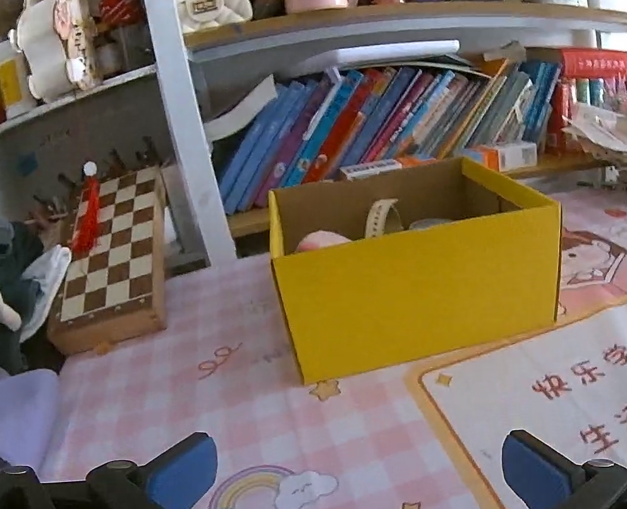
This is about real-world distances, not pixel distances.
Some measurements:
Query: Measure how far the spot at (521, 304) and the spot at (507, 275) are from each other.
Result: About 1.4 in.
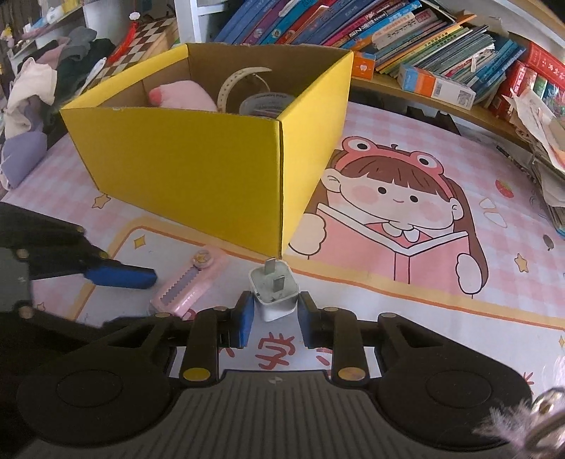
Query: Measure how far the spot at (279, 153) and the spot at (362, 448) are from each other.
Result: About 4.9 in.
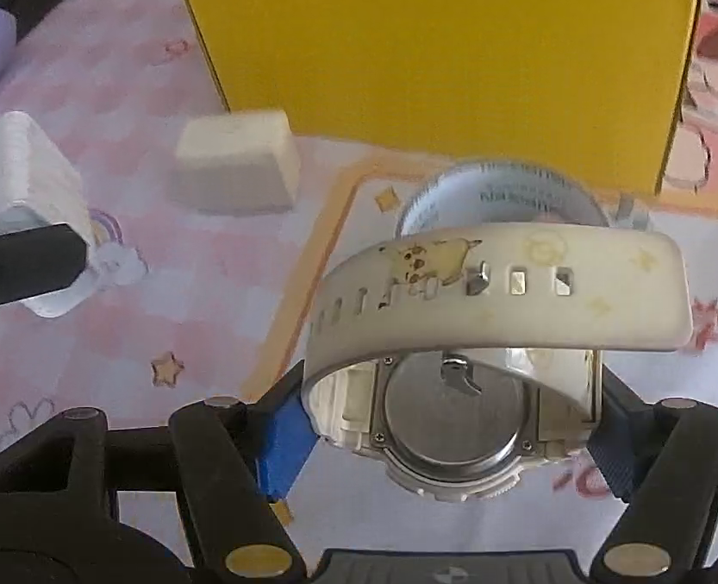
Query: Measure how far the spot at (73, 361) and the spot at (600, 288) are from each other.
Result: About 10.5 in.
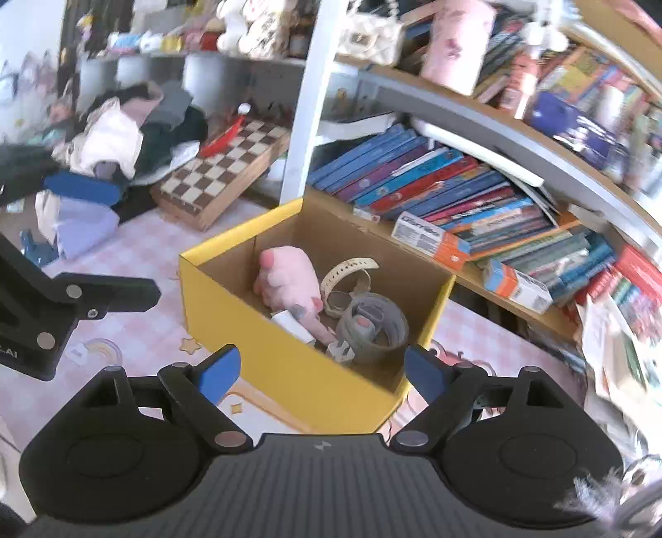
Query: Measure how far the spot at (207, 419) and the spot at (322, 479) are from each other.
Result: About 1.2 in.
